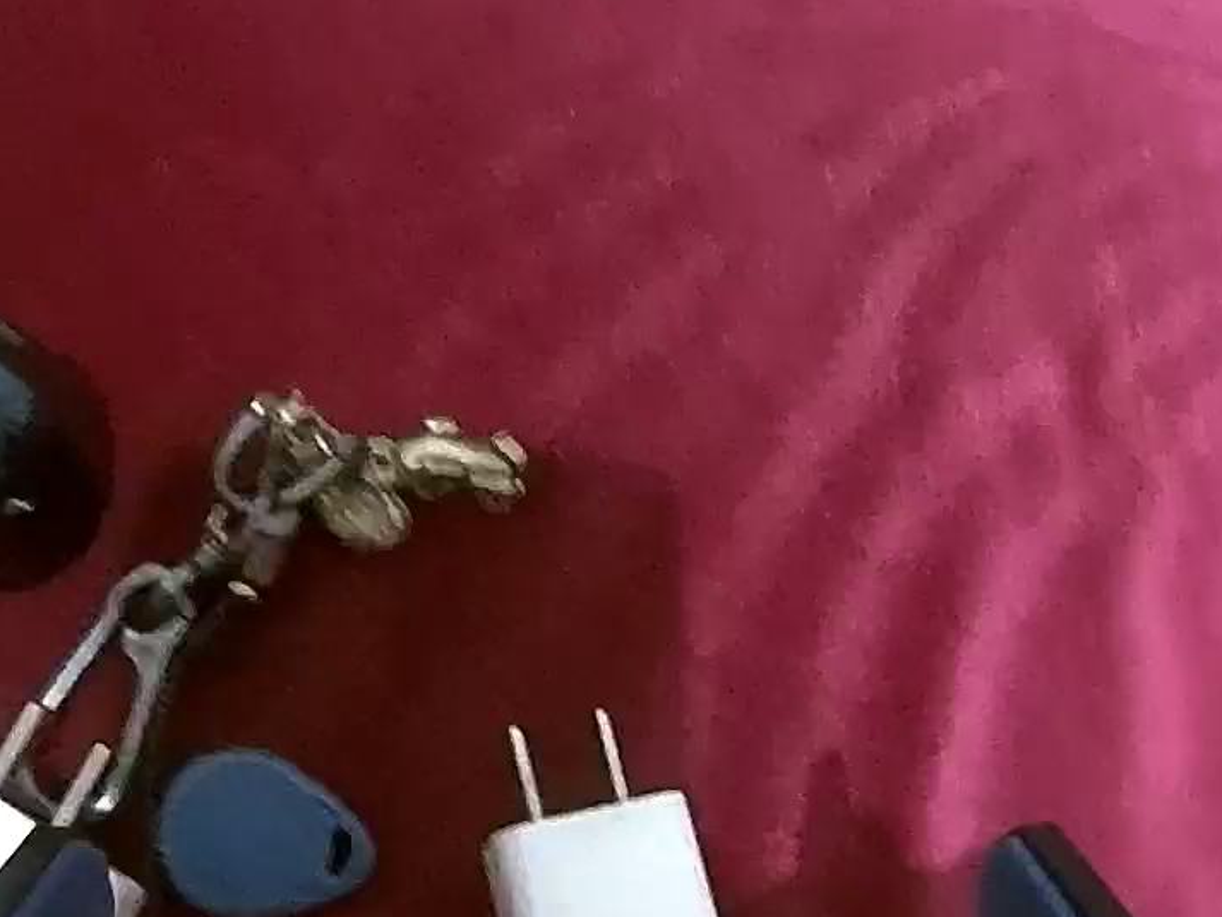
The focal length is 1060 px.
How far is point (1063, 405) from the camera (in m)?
0.203
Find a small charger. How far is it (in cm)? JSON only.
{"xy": [604, 899], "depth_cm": 13.3}
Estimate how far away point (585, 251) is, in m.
0.202
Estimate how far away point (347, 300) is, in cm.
19.3
